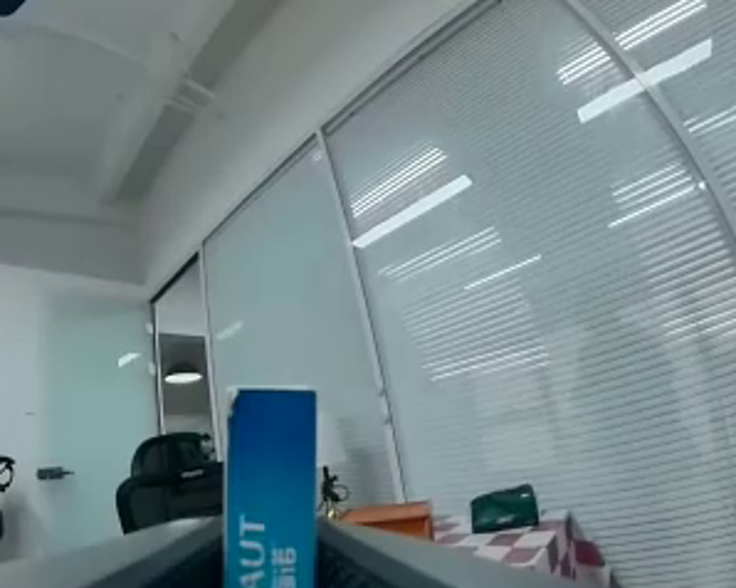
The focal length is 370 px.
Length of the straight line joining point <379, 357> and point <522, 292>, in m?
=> 0.51 m
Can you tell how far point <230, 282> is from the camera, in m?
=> 1.92 m
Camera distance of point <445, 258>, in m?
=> 1.22 m
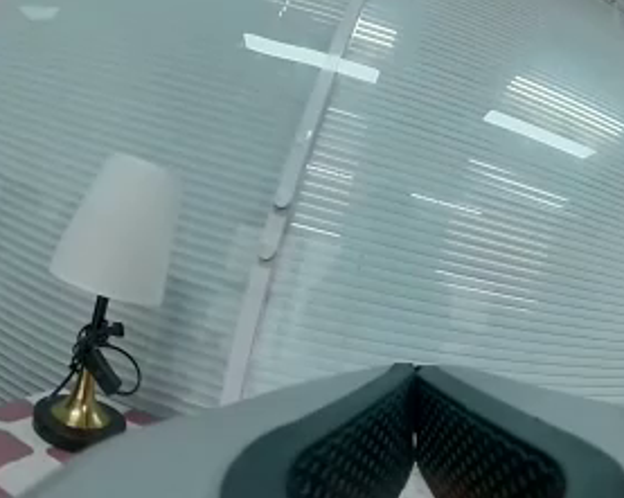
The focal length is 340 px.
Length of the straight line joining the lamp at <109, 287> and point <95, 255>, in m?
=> 0.04 m
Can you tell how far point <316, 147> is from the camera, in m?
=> 0.66 m
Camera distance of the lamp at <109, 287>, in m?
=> 0.42 m
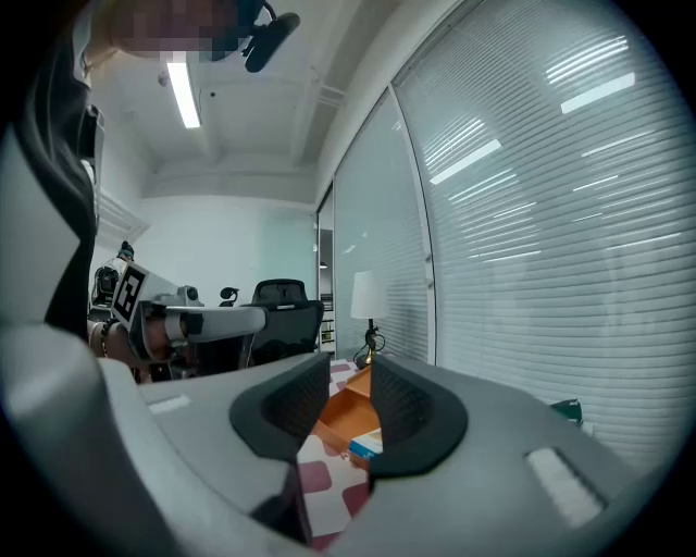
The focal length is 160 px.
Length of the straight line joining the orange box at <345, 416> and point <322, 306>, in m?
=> 0.73 m
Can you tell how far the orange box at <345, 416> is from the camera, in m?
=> 0.32 m
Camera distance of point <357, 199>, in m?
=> 1.14 m
